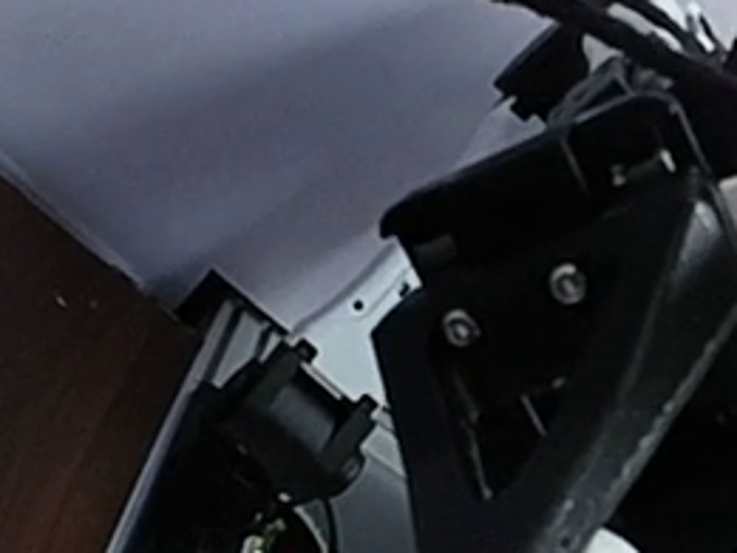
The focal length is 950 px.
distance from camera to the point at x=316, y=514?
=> 68.1 centimetres.
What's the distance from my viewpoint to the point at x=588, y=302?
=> 15.2 centimetres.
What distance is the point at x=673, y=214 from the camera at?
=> 14.7 centimetres.
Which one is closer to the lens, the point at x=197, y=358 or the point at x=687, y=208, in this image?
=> The point at x=687, y=208.
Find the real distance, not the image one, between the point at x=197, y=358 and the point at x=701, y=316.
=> 60.4 centimetres.
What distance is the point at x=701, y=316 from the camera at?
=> 14.1 centimetres.
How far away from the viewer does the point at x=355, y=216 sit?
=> 73.1 centimetres.
